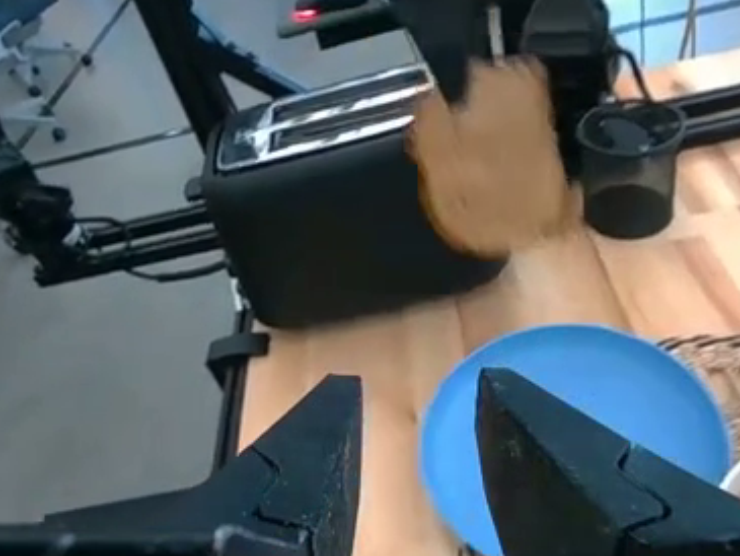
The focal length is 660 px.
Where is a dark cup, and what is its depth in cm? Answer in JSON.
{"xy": [627, 163], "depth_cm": 57.2}
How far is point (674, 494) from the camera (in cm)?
6.4
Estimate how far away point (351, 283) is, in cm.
58.2
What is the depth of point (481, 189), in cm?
40.4
